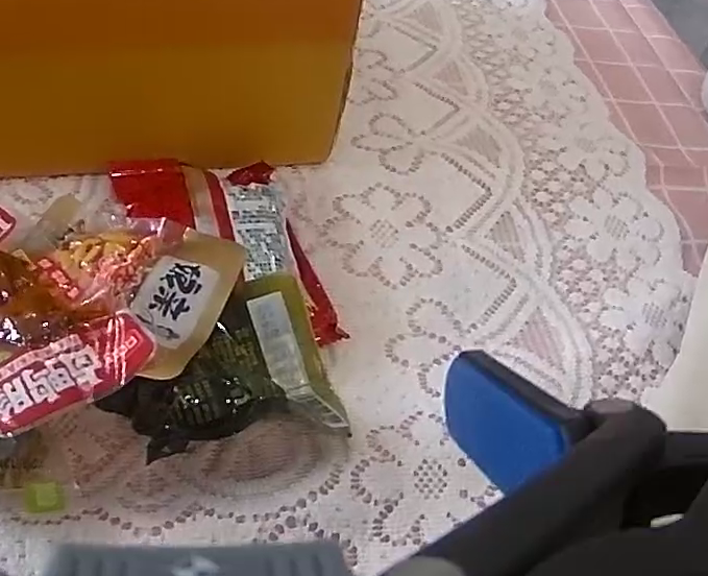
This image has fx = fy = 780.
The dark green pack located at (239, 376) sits 29.3 centimeters from the camera.
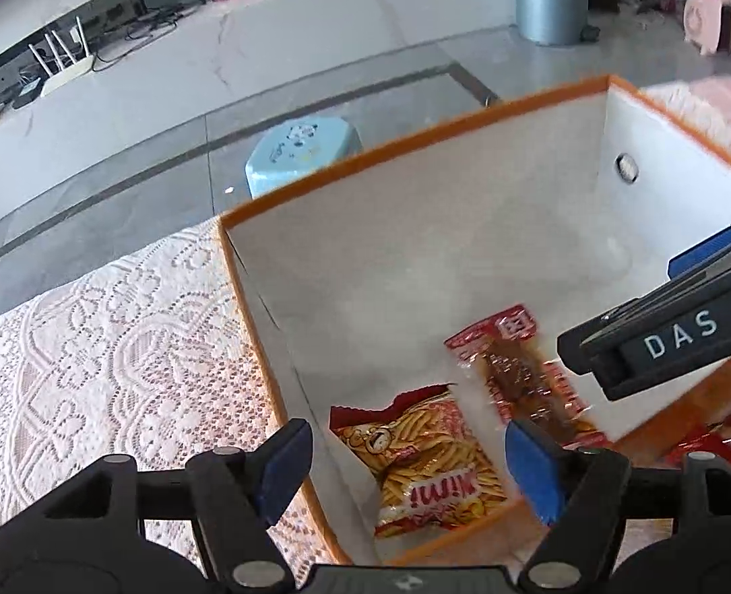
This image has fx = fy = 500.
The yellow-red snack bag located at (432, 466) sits 22.5 centimeters from the camera.
